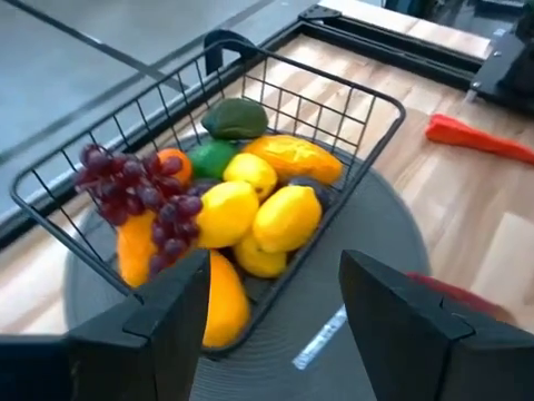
Input: Scanning the camera image from right to left, does the white label at pixel (322, 338) show up earlier than the gripper?
Output: Yes.
Input: If a pan meant to centre the grey disc at pixel (374, 228) went the wrong way, which edge of the view would the grey disc at pixel (374, 228) drift toward, left or right?
Output: Right.
